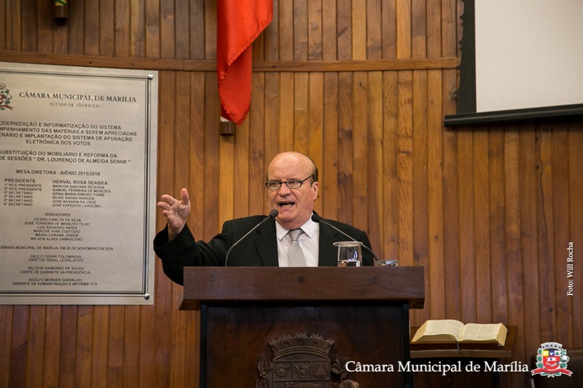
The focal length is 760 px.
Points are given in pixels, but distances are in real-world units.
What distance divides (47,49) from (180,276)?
2341 millimetres

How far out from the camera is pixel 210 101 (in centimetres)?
485

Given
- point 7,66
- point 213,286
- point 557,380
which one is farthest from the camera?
point 7,66

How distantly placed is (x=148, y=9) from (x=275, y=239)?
84.5 inches

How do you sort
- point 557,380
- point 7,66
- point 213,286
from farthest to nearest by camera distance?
point 7,66 → point 557,380 → point 213,286

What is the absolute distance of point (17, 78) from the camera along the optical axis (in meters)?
4.68

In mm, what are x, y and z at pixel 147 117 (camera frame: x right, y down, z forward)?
(-909, -483, 4793)

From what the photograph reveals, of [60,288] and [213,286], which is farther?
[60,288]

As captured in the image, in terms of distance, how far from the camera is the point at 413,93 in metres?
4.87

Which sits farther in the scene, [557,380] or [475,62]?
[475,62]

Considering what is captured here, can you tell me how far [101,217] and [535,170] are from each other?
271cm

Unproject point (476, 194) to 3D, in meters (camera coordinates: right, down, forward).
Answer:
(1.16, 0.00, 4.77)

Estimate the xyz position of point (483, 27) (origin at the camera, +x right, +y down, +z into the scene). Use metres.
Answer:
(1.22, -1.06, 4.83)

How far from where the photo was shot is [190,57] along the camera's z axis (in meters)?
4.85

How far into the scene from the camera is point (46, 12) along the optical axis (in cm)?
475

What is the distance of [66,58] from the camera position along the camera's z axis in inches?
186

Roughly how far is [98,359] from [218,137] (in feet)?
5.07

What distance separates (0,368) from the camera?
4.46m

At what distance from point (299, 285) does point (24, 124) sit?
282 cm

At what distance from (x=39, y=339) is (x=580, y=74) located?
144 inches

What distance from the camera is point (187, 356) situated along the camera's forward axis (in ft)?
15.2

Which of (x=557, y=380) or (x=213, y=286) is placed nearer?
(x=213, y=286)

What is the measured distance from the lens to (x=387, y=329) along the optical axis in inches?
101
